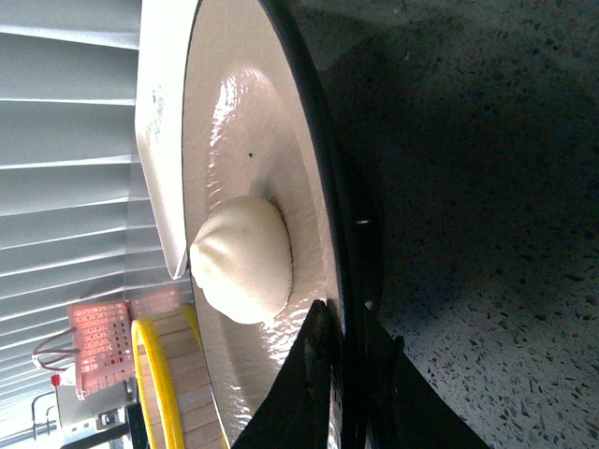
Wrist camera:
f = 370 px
camera range to pixel (423, 63): 124 mm
pixel (372, 162) farther than pixel (352, 428) by: 71 mm
pixel (520, 311) or pixel (74, 314) farther away: Pixel (74, 314)
viewer distance to pixel (174, 76): 388 mm
Euclidean pixel (372, 162)–pixel (74, 314): 1208 mm
pixel (431, 310) depth from viewpoint: 135 mm
